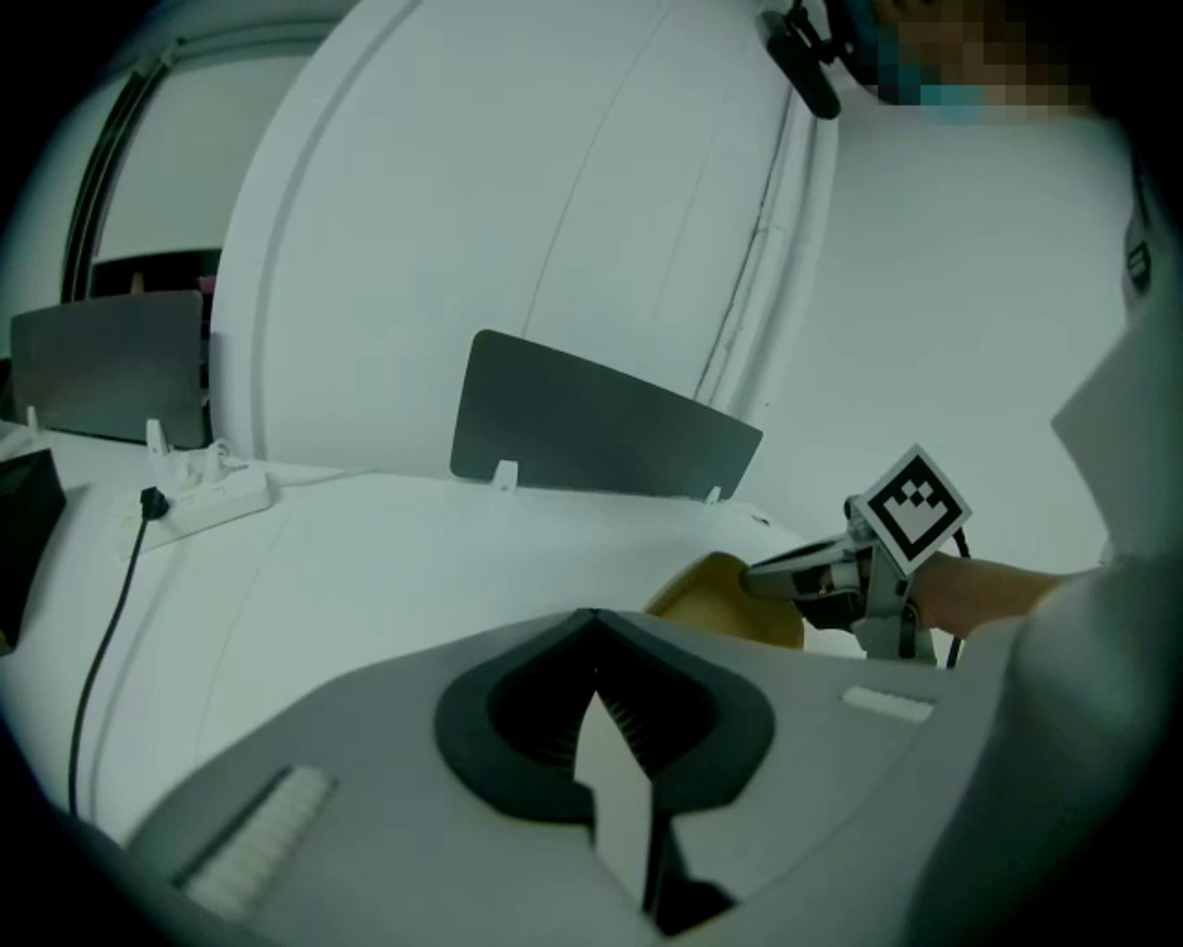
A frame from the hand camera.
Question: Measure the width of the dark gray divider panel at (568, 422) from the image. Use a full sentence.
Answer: To fit around the dark gray divider panel at (568, 422), the fingers should spread 23.9 cm.

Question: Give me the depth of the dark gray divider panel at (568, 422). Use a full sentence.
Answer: In this image, the depth of the dark gray divider panel at (568, 422) is roughly 47.9 cm.

